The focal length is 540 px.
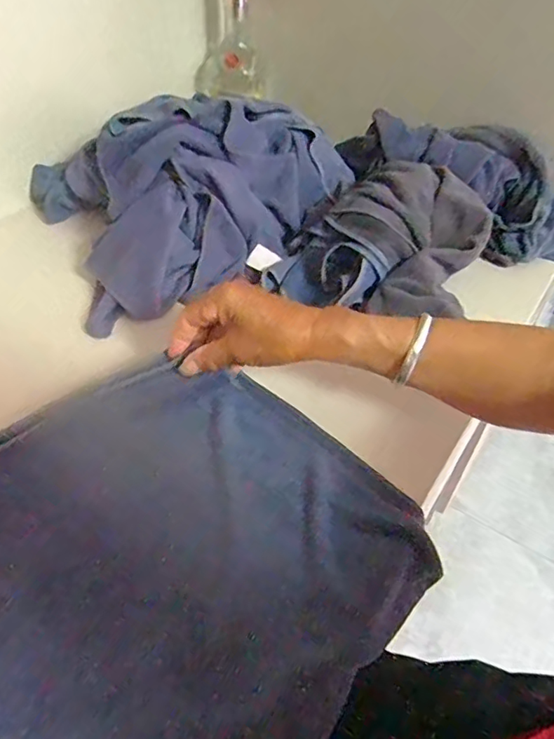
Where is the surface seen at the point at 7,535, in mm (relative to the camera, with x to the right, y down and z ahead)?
(-179, 110, 358)

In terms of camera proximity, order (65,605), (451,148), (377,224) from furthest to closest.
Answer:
(451,148) > (377,224) > (65,605)

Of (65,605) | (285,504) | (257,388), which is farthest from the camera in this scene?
(257,388)

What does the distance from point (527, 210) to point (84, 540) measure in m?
0.58

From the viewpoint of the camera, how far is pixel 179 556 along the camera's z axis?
1.215 ft

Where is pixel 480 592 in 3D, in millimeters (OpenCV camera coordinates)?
(431, 471, 1139)

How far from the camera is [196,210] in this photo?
0.55 metres

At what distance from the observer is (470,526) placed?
48.78 inches

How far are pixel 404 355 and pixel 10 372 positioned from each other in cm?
36.2

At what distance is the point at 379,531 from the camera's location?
380 millimetres

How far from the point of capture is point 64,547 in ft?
1.19

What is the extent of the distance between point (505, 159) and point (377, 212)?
0.720ft

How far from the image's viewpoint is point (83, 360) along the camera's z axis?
0.51 meters

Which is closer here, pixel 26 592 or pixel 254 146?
pixel 26 592

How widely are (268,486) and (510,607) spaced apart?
95.9cm

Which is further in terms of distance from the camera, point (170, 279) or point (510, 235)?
point (510, 235)

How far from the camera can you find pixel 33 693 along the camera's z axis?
0.30 metres

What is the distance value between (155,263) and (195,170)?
4.15 inches

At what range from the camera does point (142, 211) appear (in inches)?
21.21

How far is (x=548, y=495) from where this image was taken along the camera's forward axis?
1.29m

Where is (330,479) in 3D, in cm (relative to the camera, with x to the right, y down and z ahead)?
(4.0, 8.2, 40.2)

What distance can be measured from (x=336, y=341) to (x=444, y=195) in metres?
0.26
